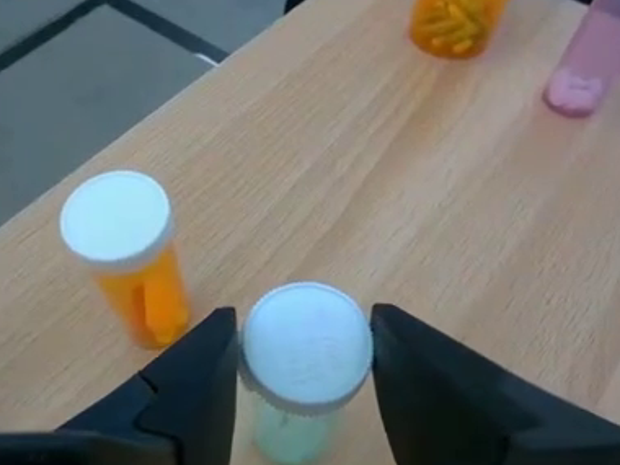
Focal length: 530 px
Operator: Which of the two, the shelf at (x=413, y=199) or the green medicine bottle at (x=302, y=367), is further from the camera? Answer in a sentence.
Robot: The shelf sits farther back.
Operator: Between the shelf at (x=413, y=199) and the green medicine bottle at (x=302, y=367), what's the distance? Give it in inches. Tell me briefly.
Robot: Close to 4.7 in.
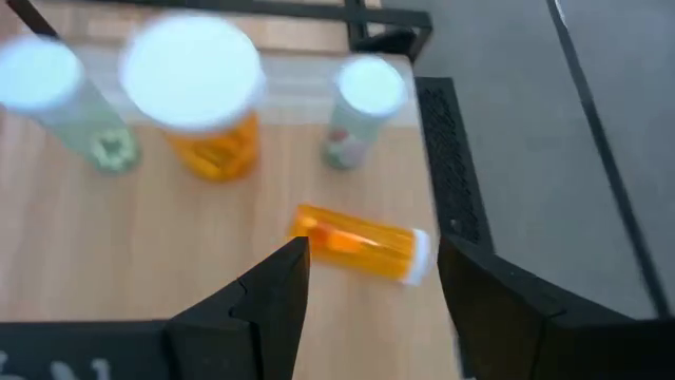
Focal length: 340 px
Operator: Which of the two, the small orange bottle at (x=359, y=242) or the big orange bottle at (x=201, y=100), is further from the camera? Answer in a sentence.
Robot: The small orange bottle sits farther back.
Operator: Between the point at (x=218, y=264) and the big orange bottle at (x=201, y=100), what's the distance? Give it in inches. Tell me briefly.
Robot: Close to 3.1 in.
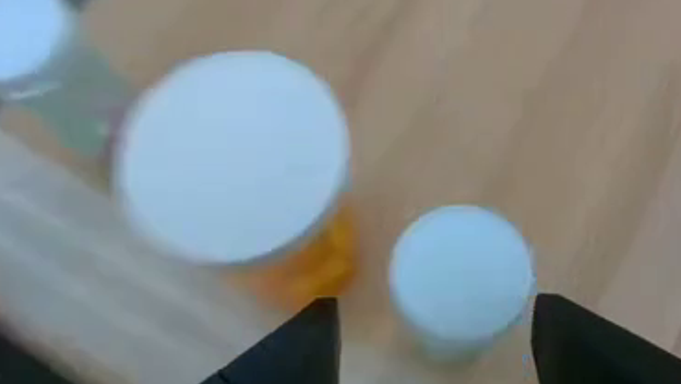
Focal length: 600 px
Operator: Which of the two, the large orange bottle at (x=235, y=161) or the pale green bottle at (x=11, y=34), is further from the camera? Answer in a sentence.
Robot: The pale green bottle sits farther back.
Operator: Between the small white-capped bottle at (x=462, y=276) and the point at (x=148, y=139), what's the distance? Give it in inches. Tell me briefly.
Robot: Close to 2.6 in.
